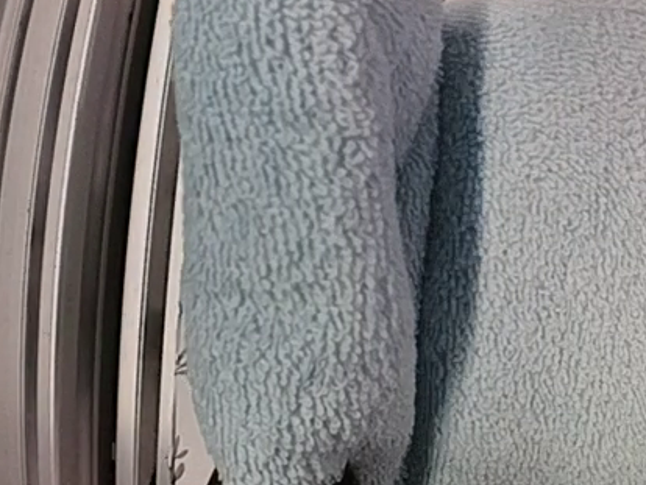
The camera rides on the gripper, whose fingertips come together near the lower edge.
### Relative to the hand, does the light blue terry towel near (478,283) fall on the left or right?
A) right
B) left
A

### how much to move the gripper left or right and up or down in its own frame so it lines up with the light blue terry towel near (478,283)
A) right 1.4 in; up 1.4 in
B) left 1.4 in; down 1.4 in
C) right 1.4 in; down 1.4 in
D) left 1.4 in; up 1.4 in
A

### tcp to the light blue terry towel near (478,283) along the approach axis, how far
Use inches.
0.7 in

